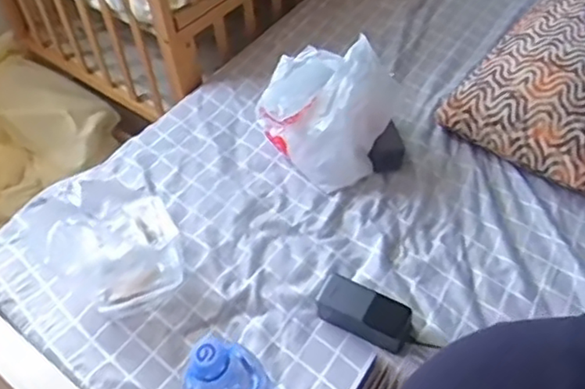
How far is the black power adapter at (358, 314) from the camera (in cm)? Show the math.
Edge pixels: (319, 292), (410, 335)
Real size ≈ 14.2 cm
Size in the image = sqrt((410 - 319)^2 + (335 - 292)^2) = 101 px
Focal length ≈ 630 px
Depth = focal length * real size / size in the image = 630 * 14.2 / 101 = 88.6 cm
